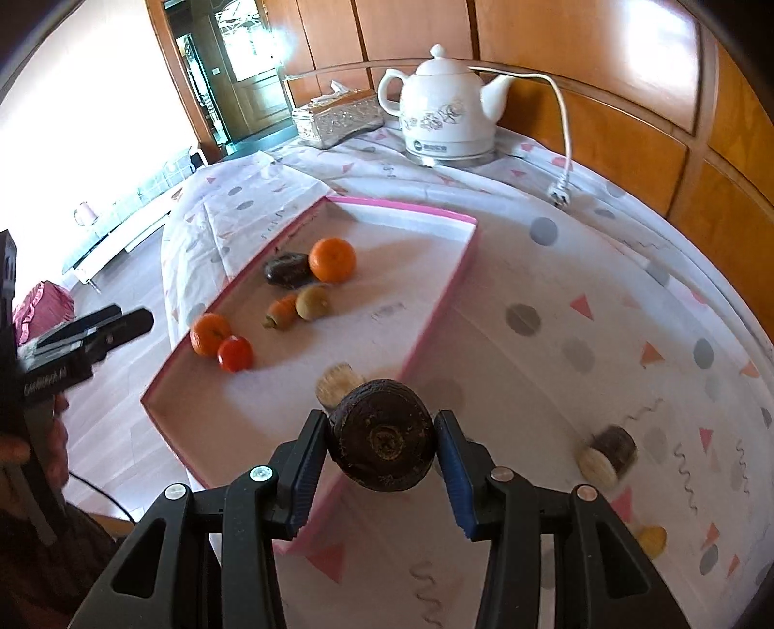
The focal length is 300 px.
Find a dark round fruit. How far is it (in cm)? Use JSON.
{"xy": [382, 436], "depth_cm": 10.5}
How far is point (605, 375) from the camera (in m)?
0.182
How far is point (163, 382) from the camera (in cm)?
21.2
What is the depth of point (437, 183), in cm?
33.2
